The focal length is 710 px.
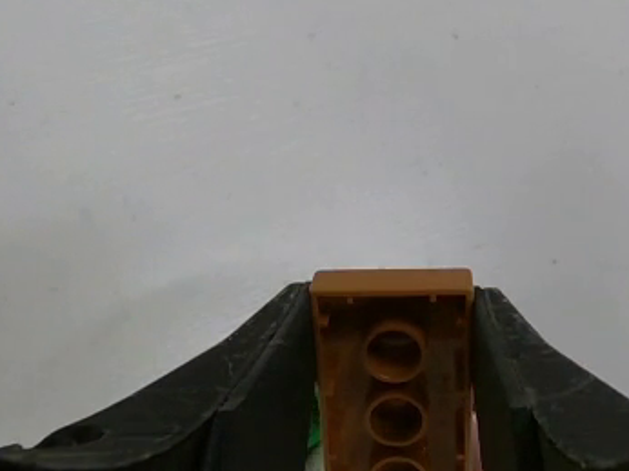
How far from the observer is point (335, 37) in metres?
0.415

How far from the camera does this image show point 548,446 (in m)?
0.065

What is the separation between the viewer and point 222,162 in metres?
0.371

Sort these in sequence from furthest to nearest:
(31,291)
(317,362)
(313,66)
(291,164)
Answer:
(313,66), (291,164), (31,291), (317,362)

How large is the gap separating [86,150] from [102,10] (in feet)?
0.273

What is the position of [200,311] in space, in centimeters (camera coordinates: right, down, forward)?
(-5.1, 3.5, 34.1)

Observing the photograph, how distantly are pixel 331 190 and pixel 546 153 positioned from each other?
138 millimetres

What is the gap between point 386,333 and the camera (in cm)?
14.2

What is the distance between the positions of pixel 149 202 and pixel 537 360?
28.4cm

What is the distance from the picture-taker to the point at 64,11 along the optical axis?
0.385m

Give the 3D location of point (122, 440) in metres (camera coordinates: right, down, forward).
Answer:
(-0.019, 0.021, 0.075)

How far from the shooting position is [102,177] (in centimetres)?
35.6

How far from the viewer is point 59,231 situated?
1.124 feet

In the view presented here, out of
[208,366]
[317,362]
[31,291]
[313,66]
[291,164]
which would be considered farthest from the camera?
[313,66]

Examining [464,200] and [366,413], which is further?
[464,200]

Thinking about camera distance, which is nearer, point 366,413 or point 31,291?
point 366,413

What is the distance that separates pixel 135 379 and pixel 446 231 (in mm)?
172

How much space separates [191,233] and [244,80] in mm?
93

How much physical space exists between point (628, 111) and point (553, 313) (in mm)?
158

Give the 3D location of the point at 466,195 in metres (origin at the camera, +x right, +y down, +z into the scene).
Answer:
(0.085, -0.022, 0.393)

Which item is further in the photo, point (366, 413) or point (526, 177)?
point (526, 177)

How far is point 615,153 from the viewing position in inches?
16.79

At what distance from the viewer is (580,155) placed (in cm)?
42.0
